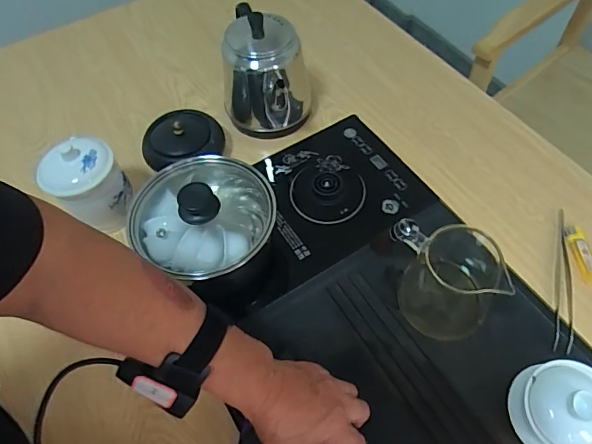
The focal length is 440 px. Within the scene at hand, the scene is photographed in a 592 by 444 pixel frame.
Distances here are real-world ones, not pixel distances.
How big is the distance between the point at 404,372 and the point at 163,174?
0.367 metres

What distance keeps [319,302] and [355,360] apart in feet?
0.269

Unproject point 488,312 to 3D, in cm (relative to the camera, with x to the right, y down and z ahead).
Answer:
(22.6, 10.6, 51.0)

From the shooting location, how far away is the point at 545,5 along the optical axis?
876mm

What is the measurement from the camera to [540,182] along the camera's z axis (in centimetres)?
60.4

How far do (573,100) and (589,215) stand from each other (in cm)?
67.2

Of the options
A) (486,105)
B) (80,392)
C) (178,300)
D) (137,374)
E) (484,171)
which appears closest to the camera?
(178,300)

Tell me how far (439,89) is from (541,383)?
0.482 meters

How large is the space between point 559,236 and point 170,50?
0.708 meters

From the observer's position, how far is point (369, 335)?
525 millimetres

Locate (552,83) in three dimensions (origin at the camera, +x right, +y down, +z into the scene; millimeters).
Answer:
(664, -358, 1116)

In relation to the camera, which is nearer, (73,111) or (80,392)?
(80,392)

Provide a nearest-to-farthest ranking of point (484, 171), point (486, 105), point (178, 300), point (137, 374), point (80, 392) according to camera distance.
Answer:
1. point (178, 300)
2. point (137, 374)
3. point (80, 392)
4. point (484, 171)
5. point (486, 105)

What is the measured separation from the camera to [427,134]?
2.236 ft

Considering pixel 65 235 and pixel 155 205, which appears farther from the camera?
pixel 155 205

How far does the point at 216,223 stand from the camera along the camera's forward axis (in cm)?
50.8

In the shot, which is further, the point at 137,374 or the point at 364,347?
the point at 364,347

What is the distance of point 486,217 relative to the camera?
0.600 metres

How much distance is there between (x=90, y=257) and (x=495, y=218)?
503 mm

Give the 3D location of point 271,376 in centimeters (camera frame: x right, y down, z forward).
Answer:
(-2.0, 12.9, 37.4)

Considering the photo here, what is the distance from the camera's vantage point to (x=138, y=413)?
49.0 cm

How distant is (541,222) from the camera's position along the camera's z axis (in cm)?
58.1

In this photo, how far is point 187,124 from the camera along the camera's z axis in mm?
654
